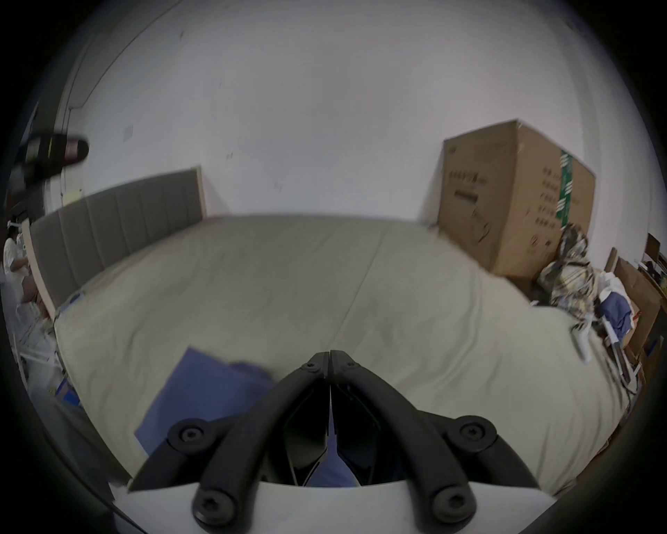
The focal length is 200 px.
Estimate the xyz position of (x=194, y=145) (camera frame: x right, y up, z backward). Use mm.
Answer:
(-977, 860, -984)

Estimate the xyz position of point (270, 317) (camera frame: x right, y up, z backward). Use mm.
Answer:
(-115, -90, -340)

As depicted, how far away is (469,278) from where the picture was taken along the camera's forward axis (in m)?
0.480

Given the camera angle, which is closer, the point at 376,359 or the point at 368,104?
the point at 376,359

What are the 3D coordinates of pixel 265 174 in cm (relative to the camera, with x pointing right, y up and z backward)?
(-40.1, 54.8, -104.2)

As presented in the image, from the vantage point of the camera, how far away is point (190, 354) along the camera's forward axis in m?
0.240

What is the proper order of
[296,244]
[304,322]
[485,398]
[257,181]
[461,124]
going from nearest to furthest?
[485,398]
[304,322]
[296,244]
[461,124]
[257,181]

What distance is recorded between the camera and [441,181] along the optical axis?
2.973 ft

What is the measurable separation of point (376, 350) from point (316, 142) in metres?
1.033

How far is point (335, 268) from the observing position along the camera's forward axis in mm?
512

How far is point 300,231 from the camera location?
0.808m

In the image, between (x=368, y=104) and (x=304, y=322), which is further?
(x=368, y=104)

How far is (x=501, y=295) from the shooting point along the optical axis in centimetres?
39.9

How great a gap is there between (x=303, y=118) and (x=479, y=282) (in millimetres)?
1101

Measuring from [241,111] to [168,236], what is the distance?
33.54 inches

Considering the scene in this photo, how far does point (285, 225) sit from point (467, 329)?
0.823 metres

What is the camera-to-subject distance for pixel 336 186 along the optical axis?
101.8 cm

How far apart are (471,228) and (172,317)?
0.960 m

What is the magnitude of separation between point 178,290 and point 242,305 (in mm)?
212

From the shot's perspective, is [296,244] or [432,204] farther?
[432,204]

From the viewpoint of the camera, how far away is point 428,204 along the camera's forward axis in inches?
38.43

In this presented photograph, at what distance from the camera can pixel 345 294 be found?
0.411 metres

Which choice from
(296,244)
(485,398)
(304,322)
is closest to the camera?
(485,398)
